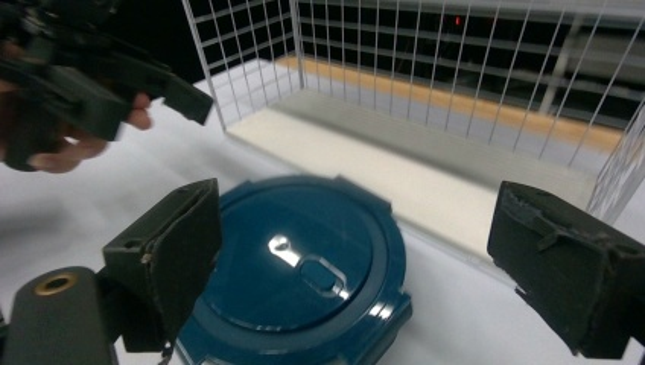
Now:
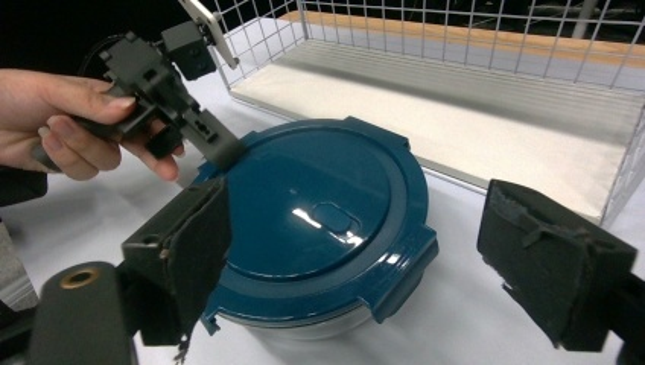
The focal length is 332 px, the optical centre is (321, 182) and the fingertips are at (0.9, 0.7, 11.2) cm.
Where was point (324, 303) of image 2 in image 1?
[306, 358]
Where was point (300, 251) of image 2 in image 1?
[284, 305]
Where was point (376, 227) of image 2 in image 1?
[357, 286]
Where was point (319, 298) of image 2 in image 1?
[302, 354]
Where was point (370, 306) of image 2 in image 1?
[349, 363]
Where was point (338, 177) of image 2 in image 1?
[323, 231]
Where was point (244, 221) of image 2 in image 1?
[231, 269]
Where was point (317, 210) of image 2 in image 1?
[302, 265]
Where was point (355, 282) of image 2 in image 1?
[337, 339]
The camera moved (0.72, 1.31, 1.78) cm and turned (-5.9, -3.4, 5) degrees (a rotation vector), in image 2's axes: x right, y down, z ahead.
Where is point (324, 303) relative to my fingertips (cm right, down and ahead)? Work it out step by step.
In image 1: (306, 358)
Lens distortion: small
Corrected for the turn = (306, 358) rotated by (5.9, 3.4, -5) degrees = (339, 316)
Disparity in x = 339 - 324 = 15 px
Pixels from centre = 339 - 321 = 18 px
Depth = (focal length · move right - pixels from centre · move ahead) / disparity = (332 · 0.72 - 18 · 1.78) / 15 = (239.04 - 32.04) / 15 = 207 / 15 = 13.8 cm
Right of the camera = (x - centre x) · depth / focal length = (324 - 321) · 13.8 / 332 = 0.1 cm
Down from the camera = (y - centre y) · depth / focal length = (303 - 182) · 13.8 / 332 = 5.0 cm
Offset = (right, down, depth) - fingertips = (0.1, 5.0, 13.8) - (0.9, 0.7, 11.2) = (-0.8, 4.3, 2.6) cm
Is that point where the fingertips would close? no
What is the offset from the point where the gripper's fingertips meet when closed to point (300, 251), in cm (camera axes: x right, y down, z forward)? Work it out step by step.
In image 1: (284, 305)
Lens distortion: small
Corrected for the turn = (284, 305) rotated by (5.9, 3.4, -5) degrees = (314, 269)
Disparity in y = 269 - 251 = 18 px
Pixels from centre = 269 - 182 = 87 px
Depth = (focal length · move down - pixels from centre · move ahead) / disparity = (332 · 1.31 - 87 · 1.78) / 18 = (434.92 - 154.86) / 18 = 280.06 / 18 = 15.6 cm
Right of the camera = (x - centre x) · depth / focal length = (300 - 321) · 15.6 / 332 = -1.0 cm
Down from the camera = (y - centre y) · depth / focal length = (251 - 182) · 15.6 / 332 = 3.2 cm
Offset = (right, down, depth) - fingertips = (-1.0, 3.2, 15.6) - (0.9, 0.7, 11.2) = (-1.9, 2.5, 4.4) cm
Is that point where the fingertips would close? no
